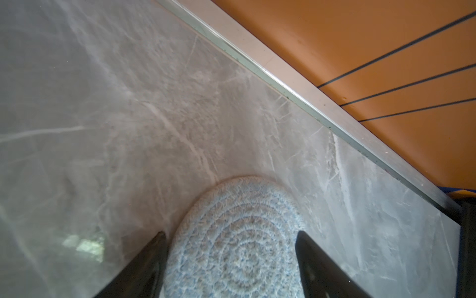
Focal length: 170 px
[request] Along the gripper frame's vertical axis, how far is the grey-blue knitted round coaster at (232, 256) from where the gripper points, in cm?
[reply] down by 2.1
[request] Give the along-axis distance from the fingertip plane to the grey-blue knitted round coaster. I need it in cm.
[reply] 0.6
